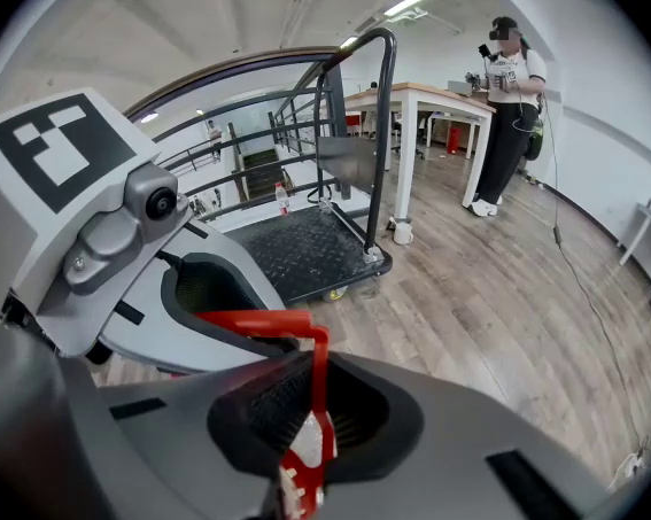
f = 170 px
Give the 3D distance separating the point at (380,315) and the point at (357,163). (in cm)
52.9 cm
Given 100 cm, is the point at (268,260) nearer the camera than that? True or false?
True
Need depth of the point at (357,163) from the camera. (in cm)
46.1 cm
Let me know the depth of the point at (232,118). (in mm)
4818 mm
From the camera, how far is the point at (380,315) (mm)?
627 mm
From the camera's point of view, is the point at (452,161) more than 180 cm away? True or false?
True
